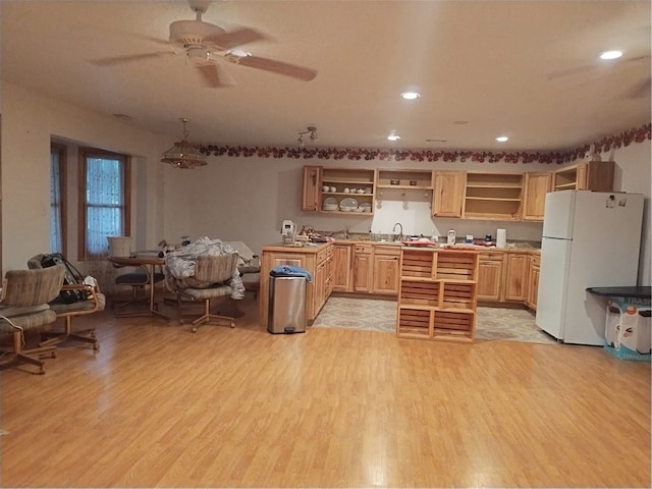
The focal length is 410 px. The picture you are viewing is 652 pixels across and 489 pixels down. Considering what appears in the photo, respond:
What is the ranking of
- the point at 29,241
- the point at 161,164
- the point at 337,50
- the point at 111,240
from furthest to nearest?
the point at 161,164, the point at 111,240, the point at 29,241, the point at 337,50

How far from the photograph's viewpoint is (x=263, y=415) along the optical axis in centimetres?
271

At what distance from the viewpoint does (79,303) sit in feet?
12.5

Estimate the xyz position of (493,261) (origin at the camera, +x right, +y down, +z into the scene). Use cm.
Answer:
(258, 26, 635)

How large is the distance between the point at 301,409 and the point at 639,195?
4.19m

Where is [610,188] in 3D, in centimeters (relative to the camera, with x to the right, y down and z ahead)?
(353, -69, 512)

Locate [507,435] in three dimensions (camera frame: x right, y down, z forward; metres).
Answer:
(1.13, 1.19, 2.57)

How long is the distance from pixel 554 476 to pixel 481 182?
533 centimetres

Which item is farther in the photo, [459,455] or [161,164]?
[161,164]

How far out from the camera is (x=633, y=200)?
14.4ft

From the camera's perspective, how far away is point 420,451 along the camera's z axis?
235 centimetres

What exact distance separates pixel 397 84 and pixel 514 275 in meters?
4.04

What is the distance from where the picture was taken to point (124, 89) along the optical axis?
12.9 feet

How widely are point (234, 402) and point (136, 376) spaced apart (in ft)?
3.14

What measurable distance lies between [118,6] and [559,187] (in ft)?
20.0

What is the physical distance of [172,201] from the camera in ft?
22.6

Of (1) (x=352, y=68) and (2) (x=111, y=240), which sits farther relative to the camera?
(2) (x=111, y=240)

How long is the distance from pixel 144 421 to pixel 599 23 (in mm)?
3534

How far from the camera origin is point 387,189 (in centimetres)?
709

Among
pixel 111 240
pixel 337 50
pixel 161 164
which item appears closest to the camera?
pixel 337 50

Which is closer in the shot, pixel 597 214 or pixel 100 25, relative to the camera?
pixel 100 25

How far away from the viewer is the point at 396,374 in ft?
11.5

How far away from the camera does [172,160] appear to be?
15.8ft
